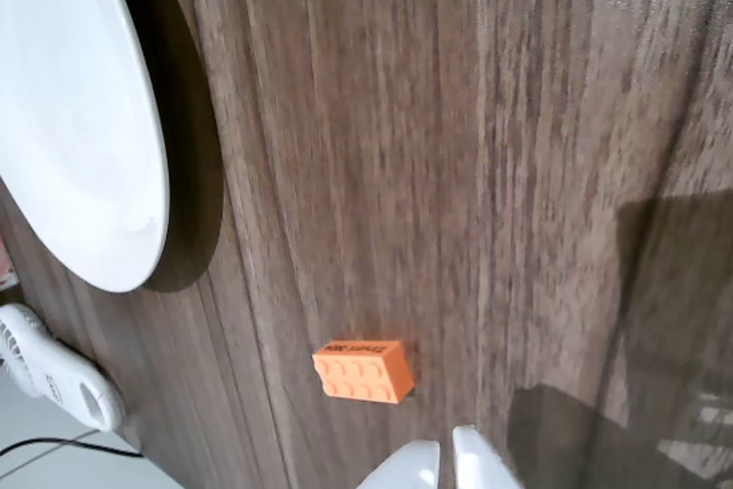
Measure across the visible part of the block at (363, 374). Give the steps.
True span: about 2.0 cm
Endpoints: (363, 340), (363, 399)
Span in pixels = 399 - 340 = 59 px
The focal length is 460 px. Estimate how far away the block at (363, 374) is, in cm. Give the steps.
Depth = focal length * true span / span in pixels = 460 * 2.0 / 59 = 15.6 cm
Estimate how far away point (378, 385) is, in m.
0.15
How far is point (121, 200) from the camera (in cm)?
22.5
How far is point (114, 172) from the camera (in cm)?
22.2
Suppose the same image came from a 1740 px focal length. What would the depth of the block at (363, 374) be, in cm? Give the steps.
Depth = focal length * true span / span in pixels = 1740 * 2.0 / 59 = 59.0 cm
